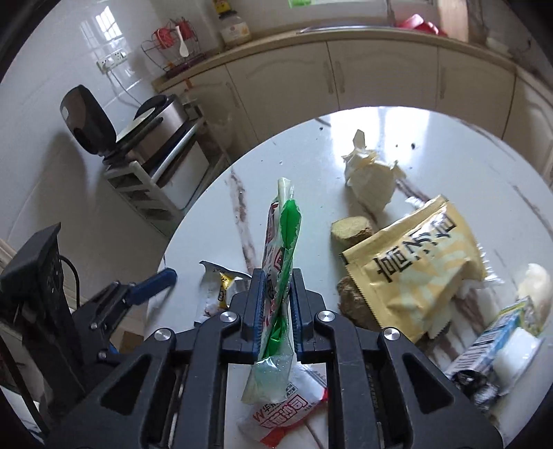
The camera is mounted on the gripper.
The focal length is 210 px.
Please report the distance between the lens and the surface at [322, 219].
Approximately 19.9 cm.

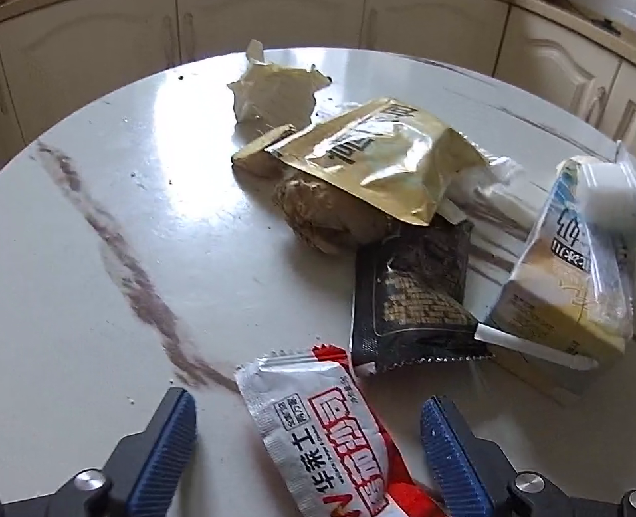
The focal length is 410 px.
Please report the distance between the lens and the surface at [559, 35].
Approximately 84.8 cm.

